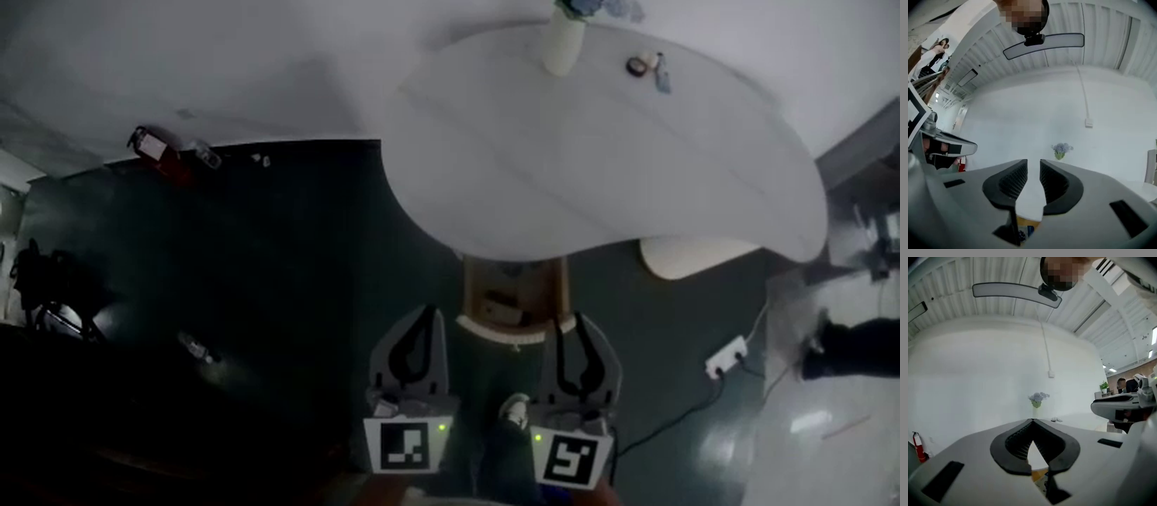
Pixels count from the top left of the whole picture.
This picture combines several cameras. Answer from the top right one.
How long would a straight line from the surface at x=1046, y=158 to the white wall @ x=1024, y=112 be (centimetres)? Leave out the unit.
68.4
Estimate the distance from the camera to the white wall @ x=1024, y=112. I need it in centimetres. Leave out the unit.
107.2
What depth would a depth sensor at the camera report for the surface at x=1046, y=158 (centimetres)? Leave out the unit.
75.4
